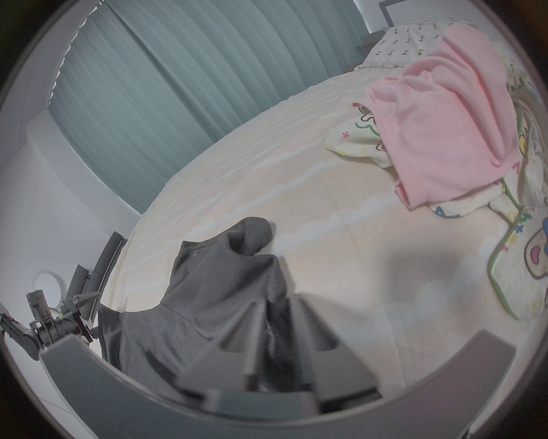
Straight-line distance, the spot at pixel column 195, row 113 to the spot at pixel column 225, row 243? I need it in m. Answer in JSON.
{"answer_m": 1.450}

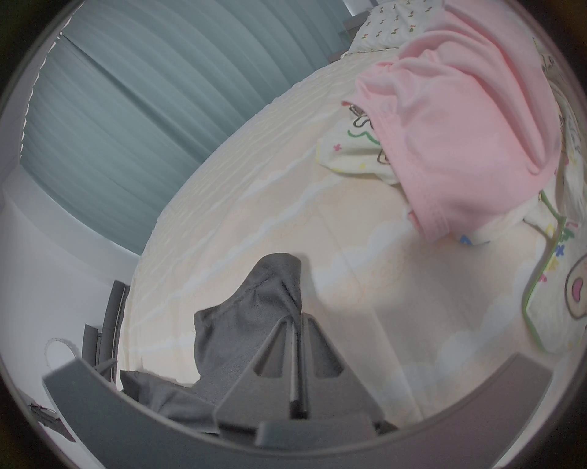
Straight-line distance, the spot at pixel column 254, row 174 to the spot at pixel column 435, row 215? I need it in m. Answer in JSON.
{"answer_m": 0.249}

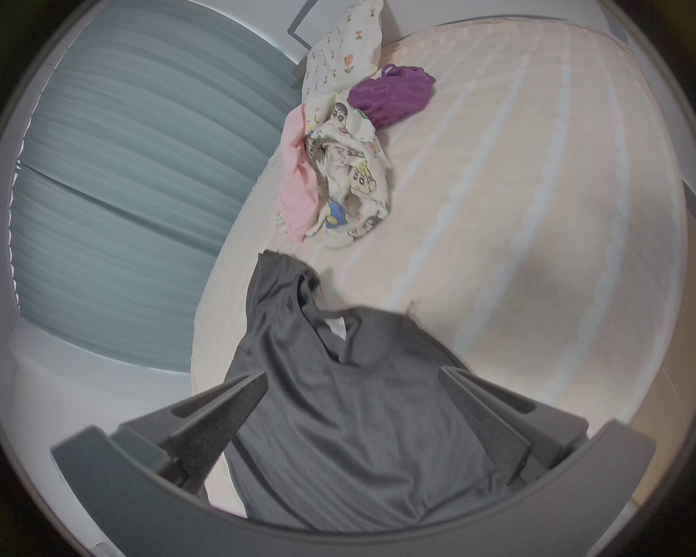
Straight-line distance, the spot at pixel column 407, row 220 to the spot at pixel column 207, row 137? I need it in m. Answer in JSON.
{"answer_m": 1.564}

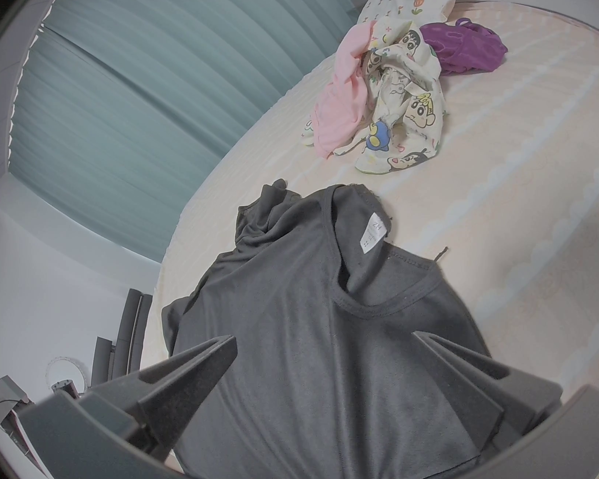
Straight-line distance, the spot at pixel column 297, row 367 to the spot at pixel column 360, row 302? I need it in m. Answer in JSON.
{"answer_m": 0.093}

